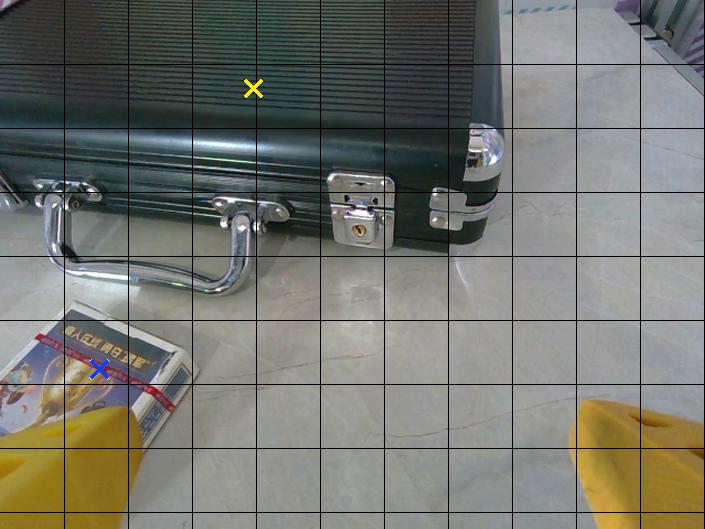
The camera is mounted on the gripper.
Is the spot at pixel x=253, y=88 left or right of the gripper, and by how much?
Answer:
4.2 cm left
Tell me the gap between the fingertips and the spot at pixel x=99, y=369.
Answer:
about 11.2 cm
